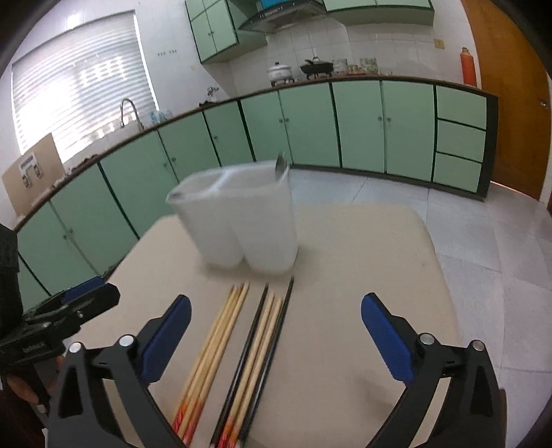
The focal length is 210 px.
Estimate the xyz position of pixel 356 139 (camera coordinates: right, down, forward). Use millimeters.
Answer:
(596, -704, 1361)

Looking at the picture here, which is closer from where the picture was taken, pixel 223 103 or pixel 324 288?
pixel 324 288

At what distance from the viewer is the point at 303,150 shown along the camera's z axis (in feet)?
5.629

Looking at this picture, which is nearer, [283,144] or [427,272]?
[427,272]

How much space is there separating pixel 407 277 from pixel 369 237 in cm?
8.9

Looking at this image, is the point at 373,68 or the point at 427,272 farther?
the point at 373,68

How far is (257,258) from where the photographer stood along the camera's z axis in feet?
0.869

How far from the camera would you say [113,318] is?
252 millimetres

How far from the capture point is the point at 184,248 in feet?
1.189

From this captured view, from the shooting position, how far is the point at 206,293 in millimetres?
268

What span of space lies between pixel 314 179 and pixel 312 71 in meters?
0.963

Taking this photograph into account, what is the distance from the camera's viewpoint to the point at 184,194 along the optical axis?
0.261 metres

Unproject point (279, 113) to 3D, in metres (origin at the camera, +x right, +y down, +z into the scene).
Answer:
(0.036, -1.032, 1.597)

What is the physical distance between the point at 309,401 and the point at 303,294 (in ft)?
0.404

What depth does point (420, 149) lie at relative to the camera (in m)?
1.098

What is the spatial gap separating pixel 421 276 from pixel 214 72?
2.764 meters

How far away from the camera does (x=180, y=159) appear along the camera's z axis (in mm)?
1433
